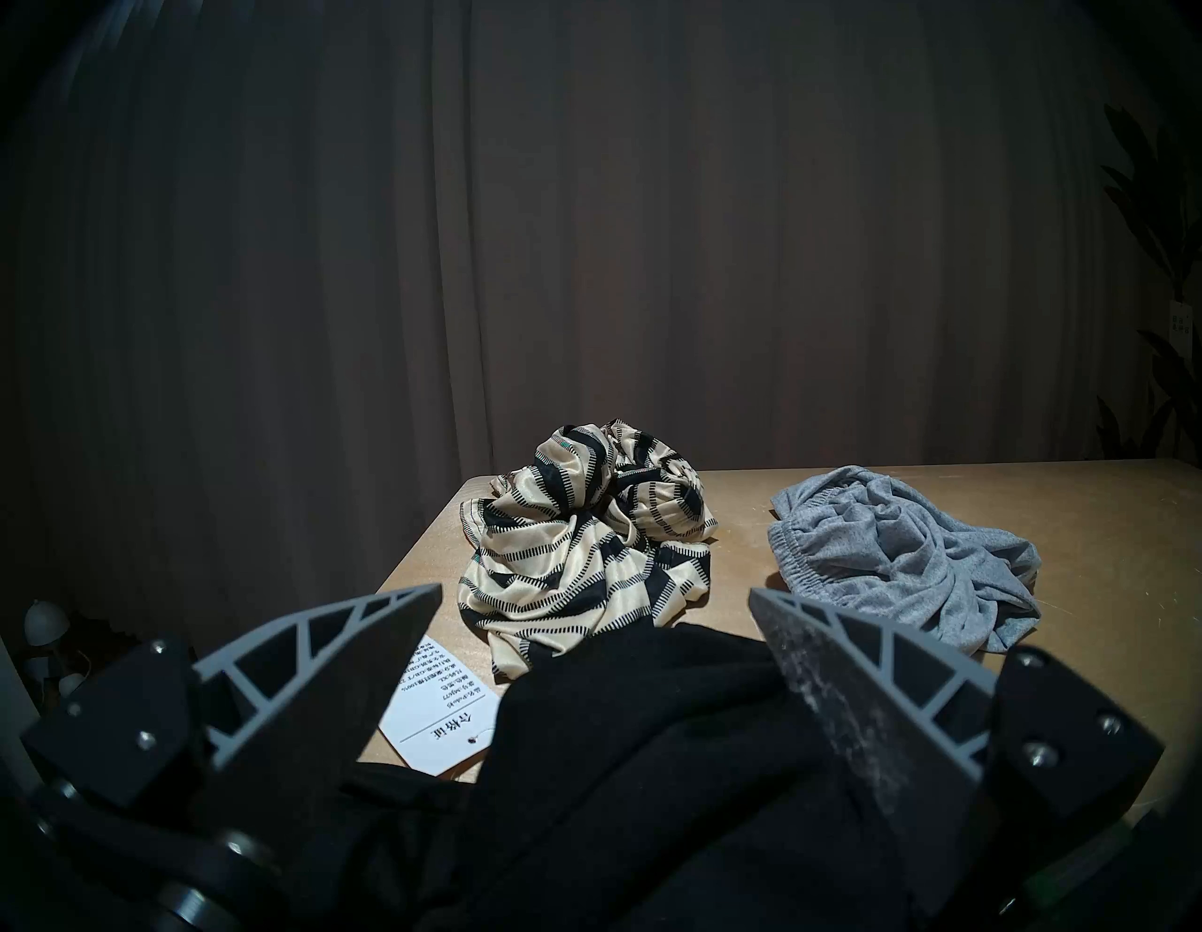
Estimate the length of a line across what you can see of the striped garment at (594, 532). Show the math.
Real span ≈ 17.6 cm
Opposite edges: (459, 581), (703, 493)
Span in the image = √((703 - 459)² + (581 - 493)²) = 259 px
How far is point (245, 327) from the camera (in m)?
0.972
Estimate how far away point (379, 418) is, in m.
1.046
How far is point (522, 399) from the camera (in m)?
1.027
